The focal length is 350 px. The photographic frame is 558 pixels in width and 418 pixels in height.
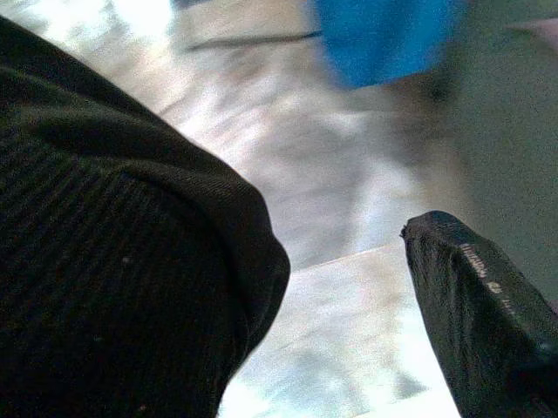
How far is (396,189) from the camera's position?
0.846m

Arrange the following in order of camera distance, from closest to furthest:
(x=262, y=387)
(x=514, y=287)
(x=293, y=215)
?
(x=514, y=287)
(x=262, y=387)
(x=293, y=215)

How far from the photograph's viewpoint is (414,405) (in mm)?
642

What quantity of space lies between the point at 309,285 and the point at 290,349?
13.6 cm

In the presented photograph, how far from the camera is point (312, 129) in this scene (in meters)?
0.933

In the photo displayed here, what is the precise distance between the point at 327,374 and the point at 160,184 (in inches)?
27.26

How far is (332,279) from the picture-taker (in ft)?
2.491

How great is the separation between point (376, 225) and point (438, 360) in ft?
2.455

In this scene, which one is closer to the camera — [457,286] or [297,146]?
[457,286]

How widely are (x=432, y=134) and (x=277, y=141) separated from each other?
0.401 meters

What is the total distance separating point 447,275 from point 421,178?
0.843 meters

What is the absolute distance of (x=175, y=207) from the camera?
0.070 meters

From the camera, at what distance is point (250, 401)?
65.0 centimetres

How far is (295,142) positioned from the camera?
36.04 inches

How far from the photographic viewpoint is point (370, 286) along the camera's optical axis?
751 mm

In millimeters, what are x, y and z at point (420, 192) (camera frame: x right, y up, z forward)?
(336, 28, 840)

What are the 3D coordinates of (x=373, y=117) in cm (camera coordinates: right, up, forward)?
(25.2, 23.6, 94.7)

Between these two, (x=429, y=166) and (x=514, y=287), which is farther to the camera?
(x=429, y=166)

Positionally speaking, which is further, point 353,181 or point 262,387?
point 353,181

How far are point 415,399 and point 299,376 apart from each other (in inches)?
8.52

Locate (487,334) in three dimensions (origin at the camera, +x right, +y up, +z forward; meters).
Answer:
(0.037, -0.023, 0.062)

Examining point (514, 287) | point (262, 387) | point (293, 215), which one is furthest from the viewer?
point (293, 215)

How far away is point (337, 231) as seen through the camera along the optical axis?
805mm
